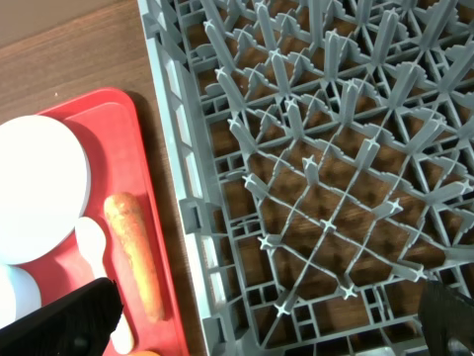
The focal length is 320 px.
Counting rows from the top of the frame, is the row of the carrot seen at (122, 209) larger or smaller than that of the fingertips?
smaller
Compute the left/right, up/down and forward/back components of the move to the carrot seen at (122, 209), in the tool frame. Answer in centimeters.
left: 15.6 centimetres, down: 10.2 centimetres, forward: 22.4 centimetres
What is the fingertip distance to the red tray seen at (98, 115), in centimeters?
~40.1 centimetres
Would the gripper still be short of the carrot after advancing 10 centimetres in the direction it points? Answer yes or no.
yes
